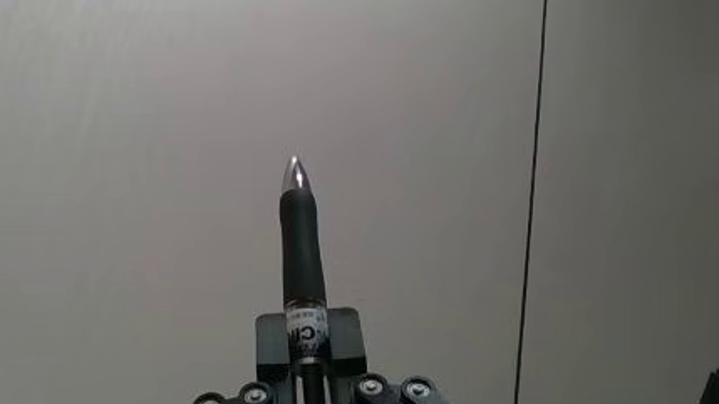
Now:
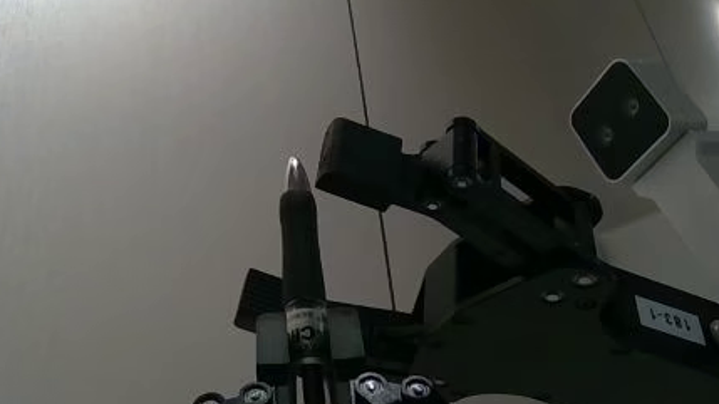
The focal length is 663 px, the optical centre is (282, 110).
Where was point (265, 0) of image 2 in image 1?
out of view
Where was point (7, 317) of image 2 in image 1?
[187, 105]
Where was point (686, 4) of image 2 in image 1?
out of view
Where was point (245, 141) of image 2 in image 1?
out of view
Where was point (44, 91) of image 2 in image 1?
out of view
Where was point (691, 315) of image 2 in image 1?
out of view
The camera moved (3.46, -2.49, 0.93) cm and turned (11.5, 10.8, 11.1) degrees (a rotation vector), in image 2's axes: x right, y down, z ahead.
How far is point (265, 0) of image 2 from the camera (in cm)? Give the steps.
Same point in image 1: out of view, so can't triangulate
Estimated depth ≈ 74.2 cm
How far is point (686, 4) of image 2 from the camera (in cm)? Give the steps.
Same point in image 1: out of view, so can't triangulate
Estimated depth ≈ 188.1 cm
